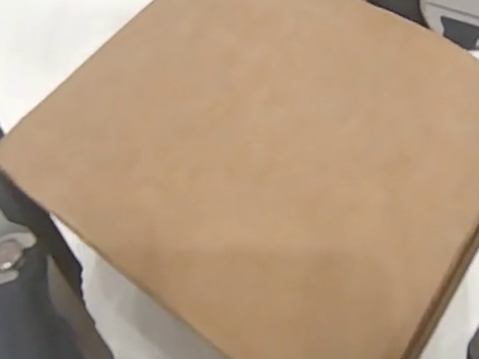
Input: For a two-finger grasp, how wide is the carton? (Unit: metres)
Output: approximately 0.086 metres
